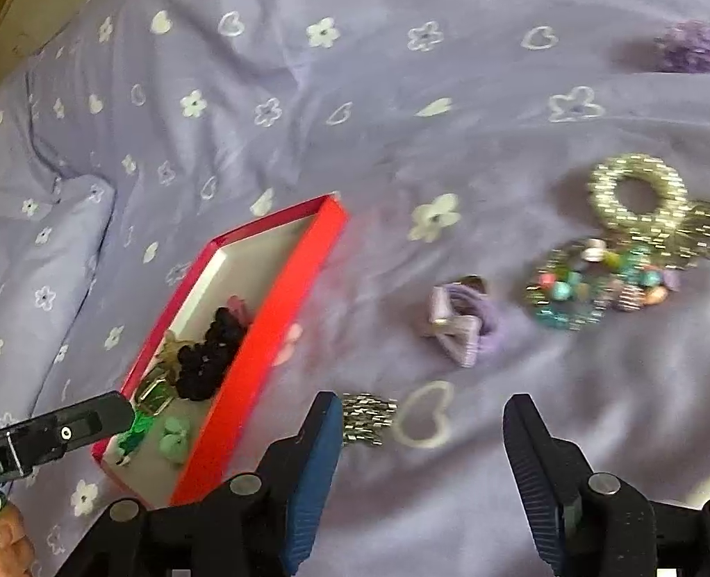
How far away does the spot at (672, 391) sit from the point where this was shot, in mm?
Close to 131mm.
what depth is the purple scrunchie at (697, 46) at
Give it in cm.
Depth: 20.9cm.
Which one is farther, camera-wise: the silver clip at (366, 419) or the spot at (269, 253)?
The spot at (269, 253) is more distant.
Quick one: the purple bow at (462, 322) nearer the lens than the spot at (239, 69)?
yes
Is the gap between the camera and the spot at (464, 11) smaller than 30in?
yes
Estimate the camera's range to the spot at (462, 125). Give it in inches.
Somewhere near 13.4in.
